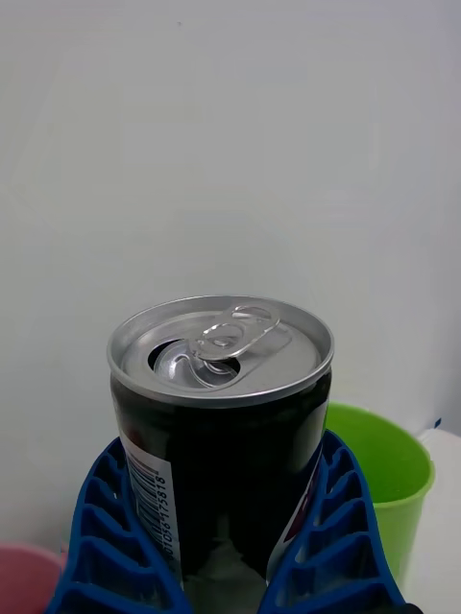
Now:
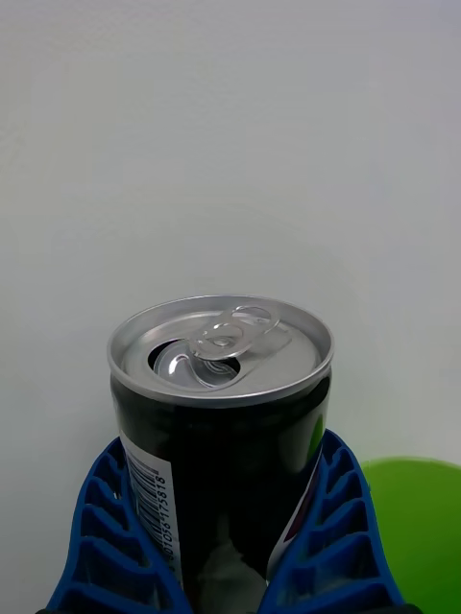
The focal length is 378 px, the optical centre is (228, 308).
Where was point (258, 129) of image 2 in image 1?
[224, 164]
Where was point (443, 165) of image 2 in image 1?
[349, 197]
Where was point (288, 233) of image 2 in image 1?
[241, 231]
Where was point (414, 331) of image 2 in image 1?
[334, 315]
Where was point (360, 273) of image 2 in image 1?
[291, 265]
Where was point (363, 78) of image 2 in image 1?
[291, 138]
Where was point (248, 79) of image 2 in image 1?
[218, 135]
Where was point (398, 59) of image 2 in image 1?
[314, 128]
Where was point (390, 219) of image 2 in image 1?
[312, 230]
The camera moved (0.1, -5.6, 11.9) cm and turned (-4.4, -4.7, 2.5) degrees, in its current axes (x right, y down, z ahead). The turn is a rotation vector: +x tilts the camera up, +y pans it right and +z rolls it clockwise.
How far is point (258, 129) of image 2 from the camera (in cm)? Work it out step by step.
Same point in image 1: (224, 164)
Lens distortion: small
Without the rotation = (224, 164) rotated by (4.4, 4.7, -2.5) degrees = (248, 129)
Shift in x = 248 − 258 = -10 px
Pixels from centre = 248 − 228 = 20 px
Depth = (focal length × move right − pixels from centre × move ahead) / shift = (378 × 0.1 − 20 × 11.9) / (-10) = (37.8 − 238) / (-10) = -200.2 / (-10) = 20.0 cm
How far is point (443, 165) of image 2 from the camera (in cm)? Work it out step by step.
Same point in image 1: (349, 197)
Lens distortion: small
Without the rotation = (349, 197) rotated by (4.4, 4.7, -2.5) degrees = (382, 154)
Shift in x = 382 − 443 = -61 px
Pixels from centre = 382 − 228 = 154 px
Depth = (focal length × move right − pixels from centre × move ahead) / shift = (378 × 0.1 − 154 × 11.9) / (-61) = (37.8 − 1832.6) / (-61) = -1794.8 / (-61) = 29.4 cm
